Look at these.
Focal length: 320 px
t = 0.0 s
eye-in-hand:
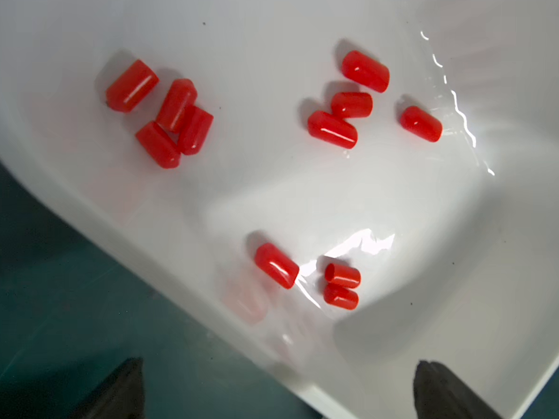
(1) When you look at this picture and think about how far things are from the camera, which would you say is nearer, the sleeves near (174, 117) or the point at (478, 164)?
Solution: the sleeves near (174, 117)
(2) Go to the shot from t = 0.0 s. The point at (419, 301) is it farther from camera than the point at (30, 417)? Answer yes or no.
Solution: yes
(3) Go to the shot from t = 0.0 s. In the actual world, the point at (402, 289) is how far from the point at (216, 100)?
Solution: approximately 14.4 cm
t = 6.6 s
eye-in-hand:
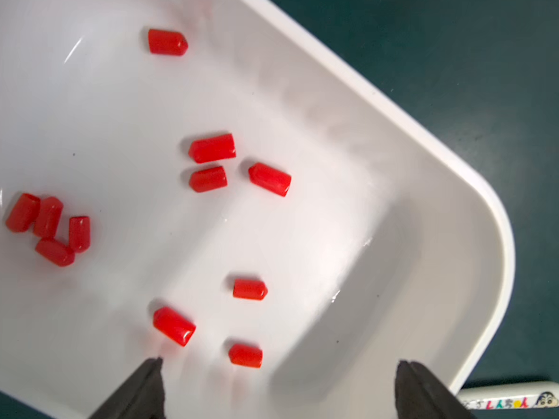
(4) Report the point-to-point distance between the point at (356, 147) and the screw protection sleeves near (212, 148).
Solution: approximately 8.0 cm
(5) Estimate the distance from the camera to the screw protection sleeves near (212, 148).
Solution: approximately 17.0 cm
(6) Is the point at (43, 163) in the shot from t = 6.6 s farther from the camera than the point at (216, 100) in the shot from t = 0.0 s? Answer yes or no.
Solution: yes
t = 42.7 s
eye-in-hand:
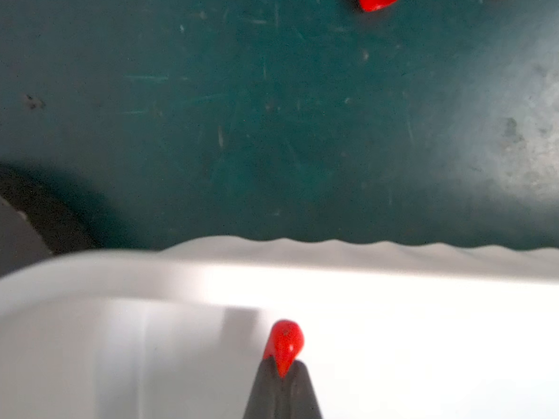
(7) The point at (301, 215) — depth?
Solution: approximately 10.5 cm
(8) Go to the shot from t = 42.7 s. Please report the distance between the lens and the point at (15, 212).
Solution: approximately 9.8 cm
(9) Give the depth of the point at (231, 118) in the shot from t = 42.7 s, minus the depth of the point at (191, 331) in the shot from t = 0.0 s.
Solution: -4.8 cm
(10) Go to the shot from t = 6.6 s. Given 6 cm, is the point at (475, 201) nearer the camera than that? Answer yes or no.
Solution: no
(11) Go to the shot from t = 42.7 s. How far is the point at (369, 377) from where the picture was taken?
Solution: approximately 10.9 cm
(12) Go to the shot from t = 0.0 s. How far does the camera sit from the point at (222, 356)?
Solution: approximately 16.0 cm
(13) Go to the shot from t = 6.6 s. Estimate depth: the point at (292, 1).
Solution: approximately 16.8 cm
